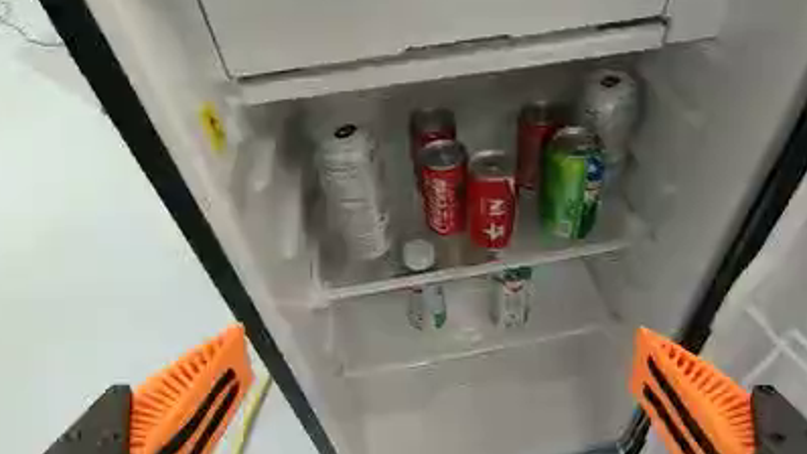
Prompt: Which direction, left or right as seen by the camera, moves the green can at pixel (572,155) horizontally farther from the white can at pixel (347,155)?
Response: right

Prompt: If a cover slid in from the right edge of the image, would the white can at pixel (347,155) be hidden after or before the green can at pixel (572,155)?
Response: after

